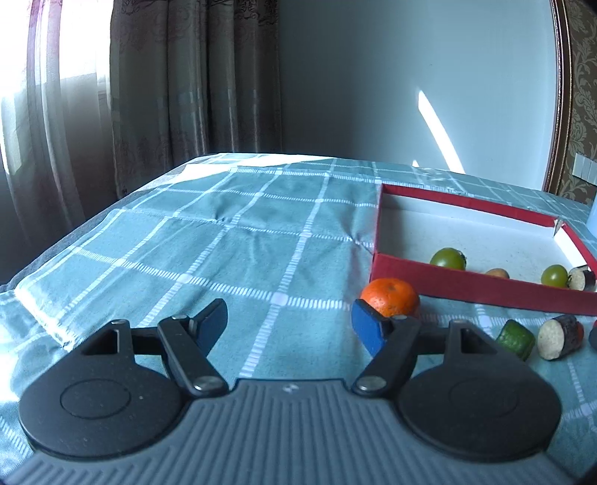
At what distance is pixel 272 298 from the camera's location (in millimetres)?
223

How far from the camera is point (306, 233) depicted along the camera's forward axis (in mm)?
312

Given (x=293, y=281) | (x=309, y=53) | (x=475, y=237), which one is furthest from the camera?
(x=309, y=53)

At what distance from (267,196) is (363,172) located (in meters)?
0.224

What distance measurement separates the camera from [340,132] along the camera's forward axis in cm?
116.9

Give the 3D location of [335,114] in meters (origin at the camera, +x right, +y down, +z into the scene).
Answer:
(0.198, -0.540, 1.140)

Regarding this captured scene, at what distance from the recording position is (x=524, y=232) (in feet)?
1.008

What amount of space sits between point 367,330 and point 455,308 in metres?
0.141

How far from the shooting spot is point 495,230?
31.5 cm

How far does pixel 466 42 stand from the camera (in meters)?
0.715

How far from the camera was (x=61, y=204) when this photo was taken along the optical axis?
52.4 centimetres

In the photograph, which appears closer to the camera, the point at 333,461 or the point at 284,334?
the point at 333,461

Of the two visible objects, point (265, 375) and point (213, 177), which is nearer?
point (265, 375)

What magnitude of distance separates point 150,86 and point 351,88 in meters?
0.802

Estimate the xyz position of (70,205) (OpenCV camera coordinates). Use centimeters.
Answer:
(-56.7, -8.0, 55.0)

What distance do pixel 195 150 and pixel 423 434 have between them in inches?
35.77

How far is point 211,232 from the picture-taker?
312 millimetres

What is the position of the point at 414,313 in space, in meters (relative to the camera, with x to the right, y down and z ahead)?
(0.086, 0.054, 0.176)

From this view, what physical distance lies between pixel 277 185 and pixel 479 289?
337 millimetres

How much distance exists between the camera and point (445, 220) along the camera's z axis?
0.339 meters

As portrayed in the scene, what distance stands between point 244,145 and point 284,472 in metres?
1.233

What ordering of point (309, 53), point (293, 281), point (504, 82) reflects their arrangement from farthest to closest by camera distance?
1. point (309, 53)
2. point (504, 82)
3. point (293, 281)

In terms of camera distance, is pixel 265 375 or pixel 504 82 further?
pixel 504 82
